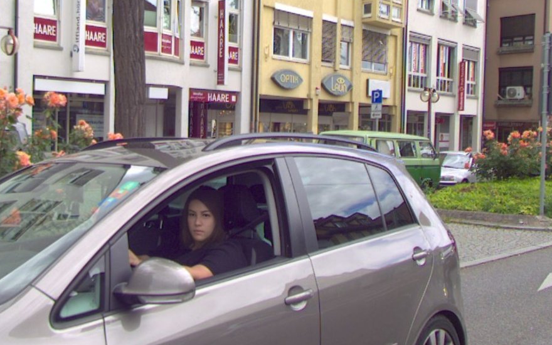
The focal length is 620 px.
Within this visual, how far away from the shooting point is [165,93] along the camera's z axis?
2564 cm

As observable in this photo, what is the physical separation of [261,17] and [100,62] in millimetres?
7878

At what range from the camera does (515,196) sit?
1441cm

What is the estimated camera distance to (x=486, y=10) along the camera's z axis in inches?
1598

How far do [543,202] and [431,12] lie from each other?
76.9ft

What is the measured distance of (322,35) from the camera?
31.8 meters

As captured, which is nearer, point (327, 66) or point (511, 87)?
point (327, 66)

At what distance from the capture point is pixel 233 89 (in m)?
24.9

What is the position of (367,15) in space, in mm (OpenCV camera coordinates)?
(4202, -7161, 30304)

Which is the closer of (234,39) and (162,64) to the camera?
(162,64)

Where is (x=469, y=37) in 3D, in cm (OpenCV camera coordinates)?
(1125, -774, 3895)

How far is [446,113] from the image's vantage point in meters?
39.4

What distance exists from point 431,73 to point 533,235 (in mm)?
25294

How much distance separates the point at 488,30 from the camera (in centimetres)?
4391

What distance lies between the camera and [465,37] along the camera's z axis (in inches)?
1517

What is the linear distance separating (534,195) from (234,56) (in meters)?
12.9

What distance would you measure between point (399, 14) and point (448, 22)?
6491 mm

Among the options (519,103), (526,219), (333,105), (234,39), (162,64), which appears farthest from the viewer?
(519,103)

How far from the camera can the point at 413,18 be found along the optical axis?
106 feet

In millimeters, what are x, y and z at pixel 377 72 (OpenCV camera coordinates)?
(4903, -4809, 31860)

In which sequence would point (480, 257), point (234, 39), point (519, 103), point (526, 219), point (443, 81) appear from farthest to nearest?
point (519, 103), point (443, 81), point (234, 39), point (526, 219), point (480, 257)

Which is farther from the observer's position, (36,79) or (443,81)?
(443,81)

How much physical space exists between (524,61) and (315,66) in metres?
21.1
